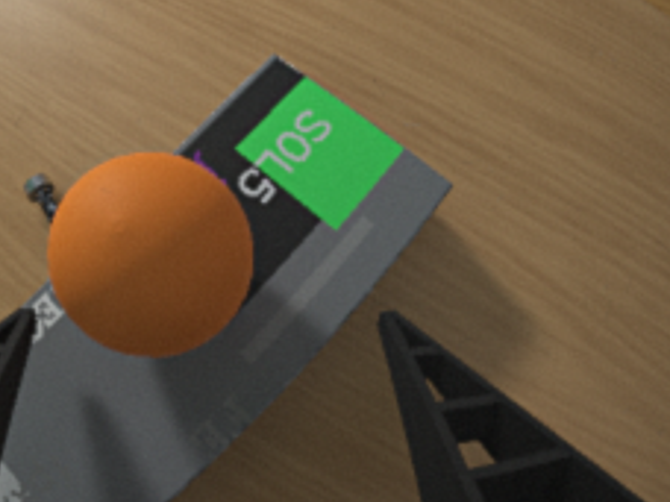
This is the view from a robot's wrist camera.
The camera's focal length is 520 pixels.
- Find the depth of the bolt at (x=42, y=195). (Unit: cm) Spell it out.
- fourteen centimetres
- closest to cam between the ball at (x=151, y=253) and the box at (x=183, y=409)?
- the ball
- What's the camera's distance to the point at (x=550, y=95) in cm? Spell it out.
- seventeen centimetres
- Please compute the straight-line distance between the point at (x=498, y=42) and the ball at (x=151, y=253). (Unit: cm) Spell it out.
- fifteen centimetres
